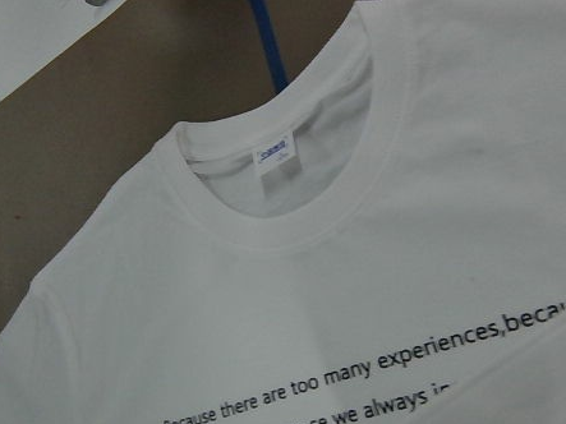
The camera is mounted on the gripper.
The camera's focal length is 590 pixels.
Query: Would you say the spot at (x=288, y=355) or the spot at (x=27, y=346) is farther from the camera?
Result: The spot at (x=27, y=346) is further.
Query: Where along the depth axis is the spot at (x=63, y=134), counting from the camera in centimetres? A rough figure will do.
Result: The camera is 49 cm from the spot at (x=63, y=134).
Query: Estimate how far the spot at (x=27, y=346) lies from the spot at (x=326, y=143) in the physical scene. Measure in centimetres. A rough figure will do.
Result: approx 30 cm
Query: Please tell me the depth of the spot at (x=326, y=143) as seen from the camera. Measure in centimetres. A rough figure will do.
Result: It's 36 cm away.
Query: For the spot at (x=50, y=377) and the spot at (x=405, y=101), how much farther from the camera is the first in centimetres? A rough figure will do.
Result: Around 12 cm, I think.
Query: Find the depth of the spot at (x=168, y=411). Measure in centimetres. A rough figure will do.
Result: Roughly 39 cm from the viewpoint.
Query: The spot at (x=288, y=355) is how far from the spot at (x=168, y=411) in centimetres? A rough figure will do.
Result: Around 10 cm.
